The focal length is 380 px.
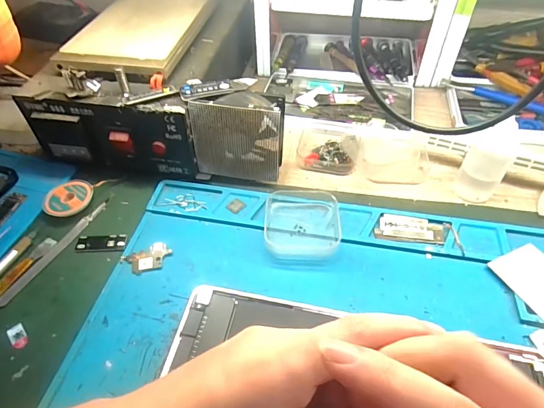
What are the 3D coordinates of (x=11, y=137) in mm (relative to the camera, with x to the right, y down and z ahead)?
(-297, -76, 415)

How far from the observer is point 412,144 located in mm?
402

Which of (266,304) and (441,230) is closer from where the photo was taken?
(266,304)

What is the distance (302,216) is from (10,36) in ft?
0.874

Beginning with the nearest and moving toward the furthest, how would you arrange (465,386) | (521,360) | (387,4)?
1. (465,386)
2. (521,360)
3. (387,4)

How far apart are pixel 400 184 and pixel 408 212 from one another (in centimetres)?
4.2

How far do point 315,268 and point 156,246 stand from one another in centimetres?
13.6

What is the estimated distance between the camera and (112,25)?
375 millimetres

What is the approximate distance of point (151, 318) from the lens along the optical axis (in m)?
0.278

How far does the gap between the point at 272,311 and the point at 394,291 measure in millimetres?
96

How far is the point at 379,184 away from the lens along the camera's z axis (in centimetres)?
37.4

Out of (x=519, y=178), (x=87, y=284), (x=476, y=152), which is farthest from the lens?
(x=519, y=178)

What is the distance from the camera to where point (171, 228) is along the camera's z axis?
13.11 inches

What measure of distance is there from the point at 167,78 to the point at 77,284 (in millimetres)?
193

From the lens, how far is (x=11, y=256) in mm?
313

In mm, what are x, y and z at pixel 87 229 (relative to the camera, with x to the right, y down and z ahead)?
(-169, 23, 337)

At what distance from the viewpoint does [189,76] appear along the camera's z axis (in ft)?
1.134

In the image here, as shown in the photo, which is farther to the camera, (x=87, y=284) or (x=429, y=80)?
(x=429, y=80)

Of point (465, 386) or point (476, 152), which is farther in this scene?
point (476, 152)

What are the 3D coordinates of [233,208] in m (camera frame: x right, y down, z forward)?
(-0.036, 0.004, 0.348)

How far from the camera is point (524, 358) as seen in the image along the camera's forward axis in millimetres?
257

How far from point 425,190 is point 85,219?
1.059 ft

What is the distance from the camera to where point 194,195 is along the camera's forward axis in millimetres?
361
